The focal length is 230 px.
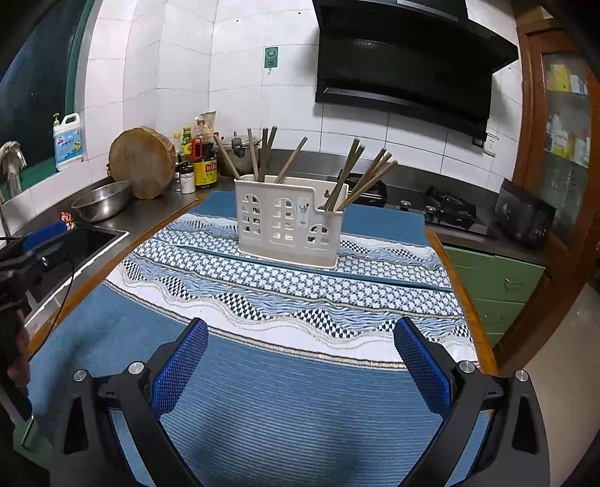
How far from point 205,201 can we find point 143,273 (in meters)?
0.369

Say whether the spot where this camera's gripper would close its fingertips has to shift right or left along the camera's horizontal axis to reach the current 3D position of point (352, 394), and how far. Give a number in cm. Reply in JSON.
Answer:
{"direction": "right", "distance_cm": 5.9}

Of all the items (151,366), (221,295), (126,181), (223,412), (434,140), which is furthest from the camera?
(434,140)

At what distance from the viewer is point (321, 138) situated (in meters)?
1.067

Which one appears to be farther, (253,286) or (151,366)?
(253,286)

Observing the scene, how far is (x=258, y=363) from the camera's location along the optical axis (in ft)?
0.836

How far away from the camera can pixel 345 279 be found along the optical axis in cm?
39.5

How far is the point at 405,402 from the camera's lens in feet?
0.681

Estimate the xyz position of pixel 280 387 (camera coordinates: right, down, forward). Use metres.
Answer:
(-0.021, 0.149, 0.229)

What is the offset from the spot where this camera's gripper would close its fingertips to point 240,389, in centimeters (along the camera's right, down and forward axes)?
(-6.6, 11.4, 9.3)

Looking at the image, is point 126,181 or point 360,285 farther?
point 126,181

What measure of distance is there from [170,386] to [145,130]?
92.2cm

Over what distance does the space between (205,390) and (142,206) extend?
0.782 m

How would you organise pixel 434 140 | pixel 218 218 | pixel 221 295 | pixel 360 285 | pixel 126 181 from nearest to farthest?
pixel 221 295
pixel 360 285
pixel 218 218
pixel 126 181
pixel 434 140

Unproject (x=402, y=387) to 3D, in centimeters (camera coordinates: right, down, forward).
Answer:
(12.5, 16.0, 22.5)

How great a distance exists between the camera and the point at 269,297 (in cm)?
35.2

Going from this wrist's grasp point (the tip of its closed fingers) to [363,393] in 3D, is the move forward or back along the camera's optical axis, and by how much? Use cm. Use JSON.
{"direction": "forward", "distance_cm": 9.4}

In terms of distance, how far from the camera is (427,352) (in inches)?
2.96

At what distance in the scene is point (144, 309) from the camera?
0.304 m

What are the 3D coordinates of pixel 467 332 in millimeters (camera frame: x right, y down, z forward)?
(270, 124, 284)

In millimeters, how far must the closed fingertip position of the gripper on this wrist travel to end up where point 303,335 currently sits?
180

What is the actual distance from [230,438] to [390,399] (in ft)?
0.593

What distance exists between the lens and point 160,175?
71.6 cm

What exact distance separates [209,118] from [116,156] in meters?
0.558

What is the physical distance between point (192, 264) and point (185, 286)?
64mm

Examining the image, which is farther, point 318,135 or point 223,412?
point 318,135

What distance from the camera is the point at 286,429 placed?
187 mm
